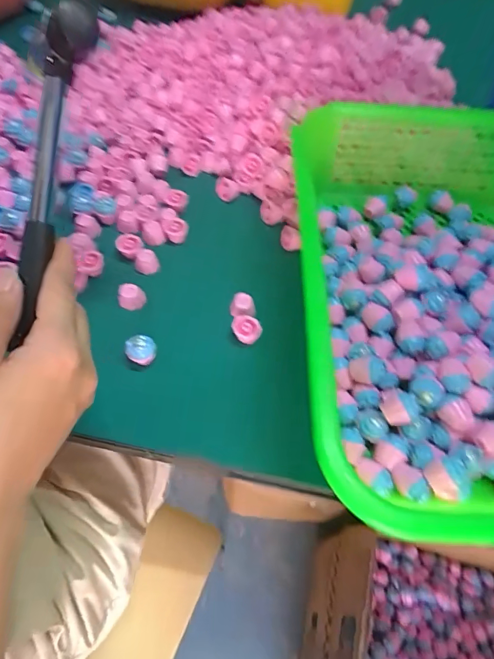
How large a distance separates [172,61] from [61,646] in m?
0.584

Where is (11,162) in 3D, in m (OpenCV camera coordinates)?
(-0.228, -0.162, 0.395)

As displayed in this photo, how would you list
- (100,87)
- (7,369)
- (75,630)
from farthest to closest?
1. (100,87)
2. (75,630)
3. (7,369)

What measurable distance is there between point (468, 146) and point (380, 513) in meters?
0.366

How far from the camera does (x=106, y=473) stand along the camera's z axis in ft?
1.243

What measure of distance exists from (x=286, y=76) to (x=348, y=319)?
291 mm

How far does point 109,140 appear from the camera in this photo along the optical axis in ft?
1.410

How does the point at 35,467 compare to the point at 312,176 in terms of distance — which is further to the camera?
the point at 312,176

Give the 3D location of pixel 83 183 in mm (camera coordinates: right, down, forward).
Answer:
(-156, -139, 390)

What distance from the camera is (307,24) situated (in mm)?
518

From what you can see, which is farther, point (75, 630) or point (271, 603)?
point (271, 603)

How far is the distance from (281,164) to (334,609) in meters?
0.649

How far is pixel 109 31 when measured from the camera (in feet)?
1.814

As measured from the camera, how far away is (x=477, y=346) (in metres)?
0.298

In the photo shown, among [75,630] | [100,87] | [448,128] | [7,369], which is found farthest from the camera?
[100,87]

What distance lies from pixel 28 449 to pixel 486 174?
1.542 feet

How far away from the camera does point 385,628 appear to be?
58.6 centimetres

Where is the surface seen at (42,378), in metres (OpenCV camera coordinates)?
(-0.095, 0.023, 0.190)

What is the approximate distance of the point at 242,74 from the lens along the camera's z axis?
0.456 metres

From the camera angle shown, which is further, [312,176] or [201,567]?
[201,567]

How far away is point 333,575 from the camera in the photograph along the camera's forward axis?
0.671 meters

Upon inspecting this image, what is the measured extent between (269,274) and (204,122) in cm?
19.8

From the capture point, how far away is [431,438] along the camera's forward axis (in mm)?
277
